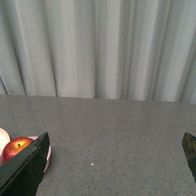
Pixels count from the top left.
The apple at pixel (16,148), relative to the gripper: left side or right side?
Relative to the end effector, the apple at pixel (16,148) falls on the left.
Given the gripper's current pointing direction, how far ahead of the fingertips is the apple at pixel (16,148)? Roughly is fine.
Along where the gripper points, the separation between its tips and the apple at pixel (16,148) is 17 centimeters.
